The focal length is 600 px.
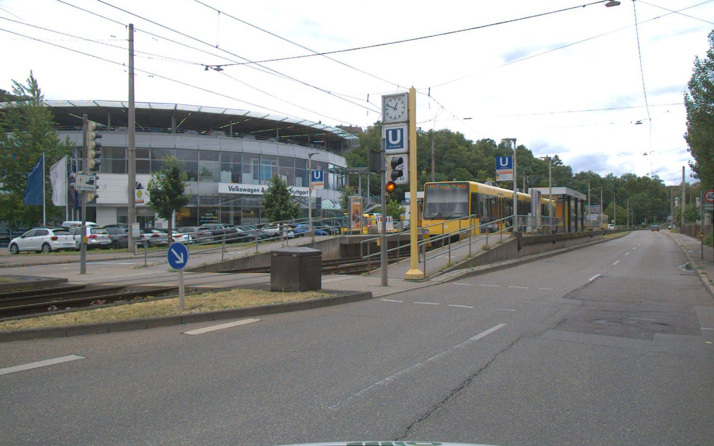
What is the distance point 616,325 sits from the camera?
9277 millimetres

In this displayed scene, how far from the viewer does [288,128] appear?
72826 mm

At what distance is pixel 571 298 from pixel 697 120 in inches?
790

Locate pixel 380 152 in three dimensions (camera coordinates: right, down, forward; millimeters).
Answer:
(423, -1557, 14618)

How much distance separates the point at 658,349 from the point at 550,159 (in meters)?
27.7

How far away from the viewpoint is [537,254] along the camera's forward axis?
29930mm

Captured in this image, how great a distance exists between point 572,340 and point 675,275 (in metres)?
14.4

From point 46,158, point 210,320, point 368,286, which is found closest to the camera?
point 210,320

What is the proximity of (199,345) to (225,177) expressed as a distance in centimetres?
5819

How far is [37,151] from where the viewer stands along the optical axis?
52344 millimetres

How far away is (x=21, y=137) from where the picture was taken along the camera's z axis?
49972mm

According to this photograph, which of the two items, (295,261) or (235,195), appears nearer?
(295,261)

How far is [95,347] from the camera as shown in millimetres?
6864

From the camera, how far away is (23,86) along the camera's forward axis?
172ft

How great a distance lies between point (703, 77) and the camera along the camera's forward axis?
28.3m

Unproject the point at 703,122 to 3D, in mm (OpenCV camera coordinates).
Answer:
(15996, -4341, 28225)

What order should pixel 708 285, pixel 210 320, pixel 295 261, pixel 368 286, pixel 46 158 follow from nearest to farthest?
pixel 210 320 < pixel 295 261 < pixel 368 286 < pixel 708 285 < pixel 46 158

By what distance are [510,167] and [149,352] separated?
21575 millimetres

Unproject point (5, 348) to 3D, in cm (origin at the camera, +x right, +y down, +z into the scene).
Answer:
(-399, 137, 670)

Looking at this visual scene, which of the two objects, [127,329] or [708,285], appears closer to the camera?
[127,329]

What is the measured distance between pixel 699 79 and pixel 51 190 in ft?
162

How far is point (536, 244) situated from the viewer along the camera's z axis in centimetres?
2920

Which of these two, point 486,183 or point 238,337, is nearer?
point 238,337
